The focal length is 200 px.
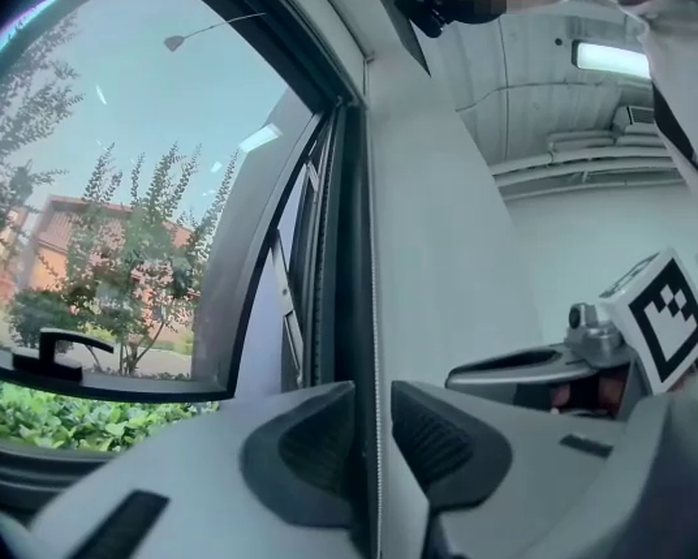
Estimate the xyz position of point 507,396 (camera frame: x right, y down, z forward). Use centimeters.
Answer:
(10.0, 7.6, 9.0)

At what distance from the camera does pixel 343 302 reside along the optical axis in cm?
28.9

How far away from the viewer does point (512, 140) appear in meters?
1.201

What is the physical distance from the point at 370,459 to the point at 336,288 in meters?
0.247

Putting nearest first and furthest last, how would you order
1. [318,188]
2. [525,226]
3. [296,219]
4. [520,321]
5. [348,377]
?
[520,321] → [348,377] → [318,188] → [296,219] → [525,226]

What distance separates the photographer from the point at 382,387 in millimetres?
256

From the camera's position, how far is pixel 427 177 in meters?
0.321

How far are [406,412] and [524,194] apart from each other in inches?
94.40

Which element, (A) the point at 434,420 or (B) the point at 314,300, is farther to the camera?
(B) the point at 314,300

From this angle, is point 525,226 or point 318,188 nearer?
point 318,188

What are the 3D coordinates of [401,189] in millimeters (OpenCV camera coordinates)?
(97, -172, 347)

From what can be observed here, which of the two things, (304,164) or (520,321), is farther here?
(304,164)

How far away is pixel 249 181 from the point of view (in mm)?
375

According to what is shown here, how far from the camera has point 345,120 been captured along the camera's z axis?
0.447 meters

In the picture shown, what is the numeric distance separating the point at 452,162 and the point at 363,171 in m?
0.178

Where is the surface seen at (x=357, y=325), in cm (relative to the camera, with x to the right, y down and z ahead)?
(1.1, 6.4, 26.8)

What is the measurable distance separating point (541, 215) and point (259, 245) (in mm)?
2276

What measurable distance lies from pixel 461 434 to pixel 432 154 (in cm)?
43.0

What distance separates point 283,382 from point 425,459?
0.962ft

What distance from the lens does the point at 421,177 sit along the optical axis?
12.97 inches

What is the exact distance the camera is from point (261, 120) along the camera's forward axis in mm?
376

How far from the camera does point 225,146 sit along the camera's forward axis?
0.324m

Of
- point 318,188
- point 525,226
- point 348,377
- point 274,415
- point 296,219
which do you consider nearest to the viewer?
point 274,415
